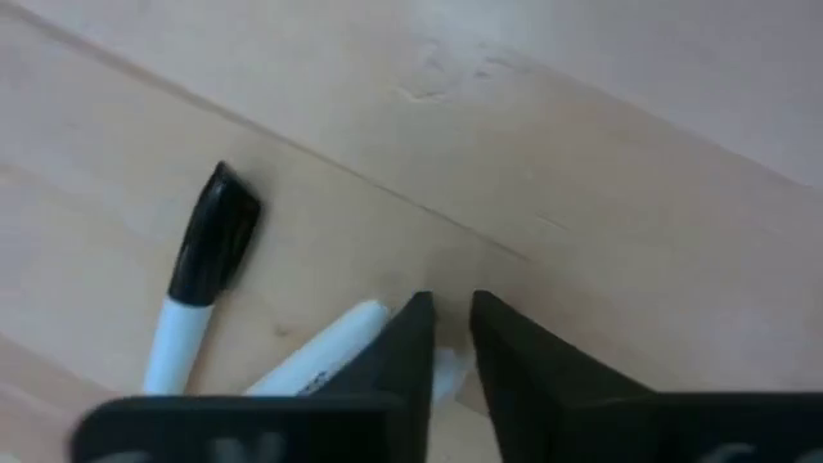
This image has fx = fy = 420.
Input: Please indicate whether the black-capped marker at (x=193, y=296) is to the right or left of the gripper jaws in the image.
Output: left
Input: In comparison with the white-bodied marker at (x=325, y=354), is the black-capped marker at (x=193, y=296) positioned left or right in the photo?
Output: left
